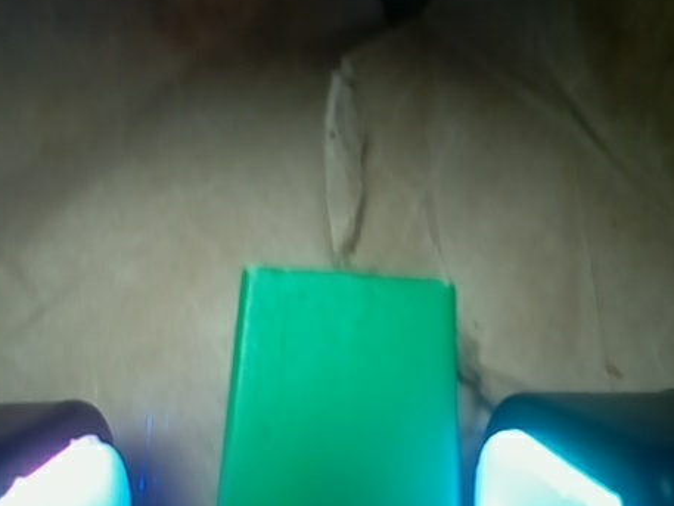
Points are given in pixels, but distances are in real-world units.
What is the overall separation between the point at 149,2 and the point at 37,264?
53mm

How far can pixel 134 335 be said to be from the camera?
0.07m

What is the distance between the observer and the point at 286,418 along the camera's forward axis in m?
0.06

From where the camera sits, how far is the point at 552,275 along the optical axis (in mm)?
87

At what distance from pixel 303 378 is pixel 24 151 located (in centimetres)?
6.2

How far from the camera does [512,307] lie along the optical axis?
8.4cm

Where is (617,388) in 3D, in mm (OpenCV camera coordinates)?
(46, 22, 80)

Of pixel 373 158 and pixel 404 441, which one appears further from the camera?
pixel 373 158

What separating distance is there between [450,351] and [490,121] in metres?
0.05

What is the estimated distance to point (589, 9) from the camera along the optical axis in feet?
0.30

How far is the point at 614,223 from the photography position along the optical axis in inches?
3.62

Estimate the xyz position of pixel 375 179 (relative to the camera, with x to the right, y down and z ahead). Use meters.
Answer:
(0.007, -0.013, 0.089)

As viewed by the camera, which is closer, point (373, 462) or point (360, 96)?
point (373, 462)

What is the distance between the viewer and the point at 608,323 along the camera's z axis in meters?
0.09

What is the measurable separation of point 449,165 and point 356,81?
0.080ft

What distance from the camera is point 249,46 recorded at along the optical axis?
9.6 cm

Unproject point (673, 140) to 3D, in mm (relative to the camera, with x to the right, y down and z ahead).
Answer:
(64, -21, 94)

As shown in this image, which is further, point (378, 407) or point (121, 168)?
point (121, 168)

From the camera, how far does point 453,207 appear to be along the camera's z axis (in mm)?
89

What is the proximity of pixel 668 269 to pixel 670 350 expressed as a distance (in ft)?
0.05

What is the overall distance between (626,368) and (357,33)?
0.08m
